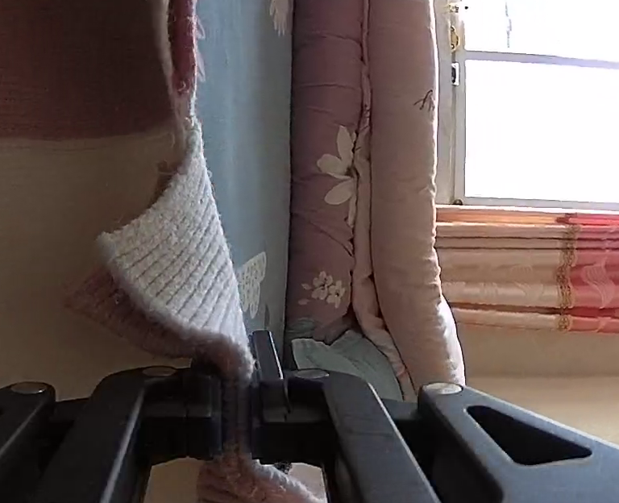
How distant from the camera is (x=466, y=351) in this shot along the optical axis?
8.235 ft

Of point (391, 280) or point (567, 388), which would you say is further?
point (567, 388)

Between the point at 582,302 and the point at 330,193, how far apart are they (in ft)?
6.194

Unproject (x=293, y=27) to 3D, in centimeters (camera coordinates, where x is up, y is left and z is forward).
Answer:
(33.0, 1.8, 84.4)

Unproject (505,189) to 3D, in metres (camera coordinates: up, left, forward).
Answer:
(0.261, -0.866, 2.536)

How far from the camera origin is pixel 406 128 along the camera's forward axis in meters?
0.894

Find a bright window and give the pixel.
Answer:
[579, 58]

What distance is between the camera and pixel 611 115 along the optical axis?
2435 millimetres

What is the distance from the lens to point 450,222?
92.28 inches

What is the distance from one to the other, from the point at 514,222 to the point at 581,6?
1078 mm

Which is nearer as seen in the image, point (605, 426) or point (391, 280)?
point (391, 280)

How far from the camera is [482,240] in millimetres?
2349

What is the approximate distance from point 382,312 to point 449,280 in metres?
1.546

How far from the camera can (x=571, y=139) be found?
8.107 ft

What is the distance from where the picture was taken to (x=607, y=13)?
2382mm

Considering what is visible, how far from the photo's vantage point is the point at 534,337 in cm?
247.3

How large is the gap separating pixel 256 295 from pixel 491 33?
224.7 centimetres

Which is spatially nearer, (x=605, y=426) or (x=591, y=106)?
(x=605, y=426)
